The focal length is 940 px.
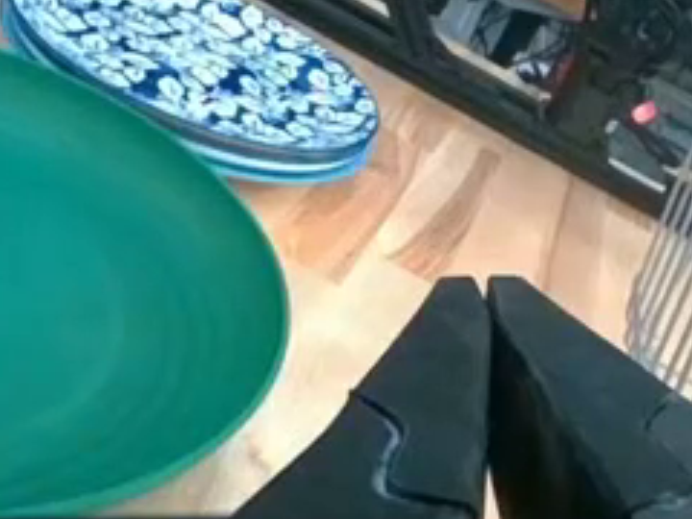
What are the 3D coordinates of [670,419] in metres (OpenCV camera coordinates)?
(0.025, 0.012, 0.071)

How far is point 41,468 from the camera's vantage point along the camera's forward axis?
27.9 cm

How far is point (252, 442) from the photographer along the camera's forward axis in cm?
33.9

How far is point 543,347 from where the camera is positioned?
0.279 ft

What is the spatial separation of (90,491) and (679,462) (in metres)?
0.22

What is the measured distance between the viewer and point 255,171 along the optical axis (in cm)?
46.3

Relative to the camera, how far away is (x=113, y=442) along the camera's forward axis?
0.29 m

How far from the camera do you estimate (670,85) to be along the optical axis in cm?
67.5

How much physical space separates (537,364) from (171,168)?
1.111 ft

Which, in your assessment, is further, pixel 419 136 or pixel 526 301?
pixel 419 136

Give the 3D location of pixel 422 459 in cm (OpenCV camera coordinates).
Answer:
(0.5, 1.4, 6.6)

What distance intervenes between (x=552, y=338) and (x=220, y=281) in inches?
11.36

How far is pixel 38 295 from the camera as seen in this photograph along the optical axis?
34.2cm

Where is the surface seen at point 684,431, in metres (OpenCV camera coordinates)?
(0.025, 0.013, 0.069)

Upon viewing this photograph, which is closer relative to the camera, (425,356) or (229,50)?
(425,356)

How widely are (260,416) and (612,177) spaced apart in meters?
0.46

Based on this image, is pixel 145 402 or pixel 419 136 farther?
pixel 419 136

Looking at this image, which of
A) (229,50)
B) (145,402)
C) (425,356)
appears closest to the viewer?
(425,356)

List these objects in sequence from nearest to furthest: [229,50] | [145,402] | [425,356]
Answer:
[425,356]
[145,402]
[229,50]

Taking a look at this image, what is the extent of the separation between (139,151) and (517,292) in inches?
13.03

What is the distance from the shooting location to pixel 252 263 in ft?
1.21

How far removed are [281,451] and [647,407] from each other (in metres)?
0.28

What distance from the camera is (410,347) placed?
8.6 cm
